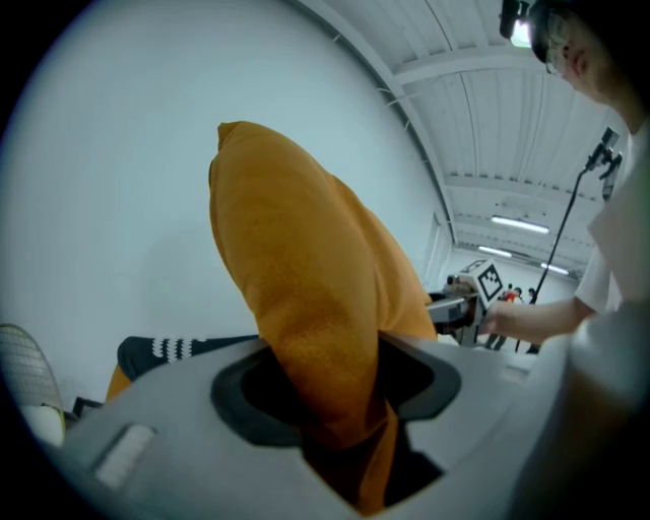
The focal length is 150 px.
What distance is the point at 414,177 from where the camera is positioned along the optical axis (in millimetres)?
1825

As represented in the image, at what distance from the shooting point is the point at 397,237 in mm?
1804

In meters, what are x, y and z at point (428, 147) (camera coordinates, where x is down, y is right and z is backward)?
(-1.458, 1.262, -1.537)

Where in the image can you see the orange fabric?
[304, 304]

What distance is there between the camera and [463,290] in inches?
9.41

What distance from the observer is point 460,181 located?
2014 mm

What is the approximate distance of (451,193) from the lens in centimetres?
262.4

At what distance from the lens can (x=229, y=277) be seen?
699 millimetres

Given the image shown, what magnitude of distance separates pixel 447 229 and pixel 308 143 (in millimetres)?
4826

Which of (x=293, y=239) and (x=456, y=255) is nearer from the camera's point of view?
(x=293, y=239)

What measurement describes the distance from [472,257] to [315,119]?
22.550ft

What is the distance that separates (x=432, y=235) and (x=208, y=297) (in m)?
4.05

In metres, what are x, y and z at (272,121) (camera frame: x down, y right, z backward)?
(-0.734, -0.309, -0.620)

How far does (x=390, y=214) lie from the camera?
1577mm

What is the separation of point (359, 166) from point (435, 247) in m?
3.66

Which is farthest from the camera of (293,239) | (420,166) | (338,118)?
(420,166)

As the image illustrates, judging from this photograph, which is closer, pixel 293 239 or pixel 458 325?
pixel 293 239

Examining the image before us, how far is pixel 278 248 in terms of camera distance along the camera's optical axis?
0.08 meters
